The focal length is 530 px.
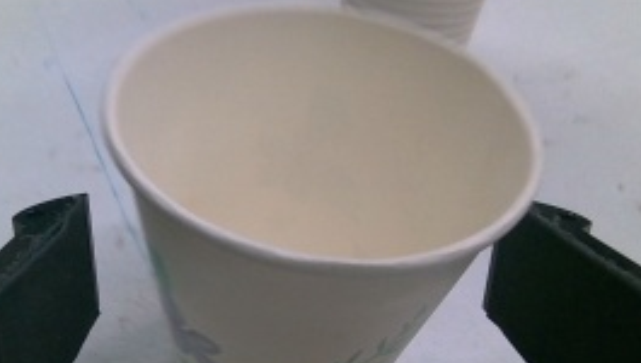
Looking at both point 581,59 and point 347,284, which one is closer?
point 347,284

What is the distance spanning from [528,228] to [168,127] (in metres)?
0.065

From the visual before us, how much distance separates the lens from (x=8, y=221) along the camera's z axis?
16.2 centimetres

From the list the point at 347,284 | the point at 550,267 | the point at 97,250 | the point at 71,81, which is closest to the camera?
the point at 347,284

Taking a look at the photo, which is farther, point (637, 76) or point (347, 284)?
point (637, 76)

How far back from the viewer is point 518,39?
323 mm

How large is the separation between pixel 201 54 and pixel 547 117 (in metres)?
0.208

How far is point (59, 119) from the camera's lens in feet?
0.680

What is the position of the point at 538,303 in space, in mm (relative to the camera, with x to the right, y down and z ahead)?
(35, 20, 91)

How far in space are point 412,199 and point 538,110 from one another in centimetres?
18.2

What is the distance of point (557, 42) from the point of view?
0.328 m

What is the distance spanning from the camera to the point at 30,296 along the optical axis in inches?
2.71

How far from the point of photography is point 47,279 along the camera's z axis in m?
0.074

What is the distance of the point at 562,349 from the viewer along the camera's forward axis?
0.085m

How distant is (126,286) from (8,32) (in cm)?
18.2

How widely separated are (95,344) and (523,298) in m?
0.107

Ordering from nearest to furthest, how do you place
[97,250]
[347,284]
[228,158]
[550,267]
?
[347,284] → [550,267] → [228,158] → [97,250]

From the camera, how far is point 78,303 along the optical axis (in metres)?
0.085

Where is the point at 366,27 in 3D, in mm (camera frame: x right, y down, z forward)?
(8, -29, 103)

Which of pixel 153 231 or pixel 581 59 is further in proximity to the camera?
pixel 581 59

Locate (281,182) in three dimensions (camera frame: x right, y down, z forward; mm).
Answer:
(-9, 0, 120)

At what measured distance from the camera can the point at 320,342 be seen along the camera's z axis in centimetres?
7.5

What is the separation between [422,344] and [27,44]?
230 millimetres
